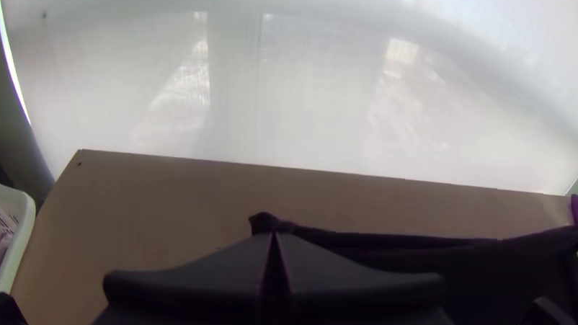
What margin of depth does point 234,148 have over point 439,200?
=> About 0.144 meters.
What margin of depth does point 271,102 have over point 86,157?
=> About 0.110 meters.
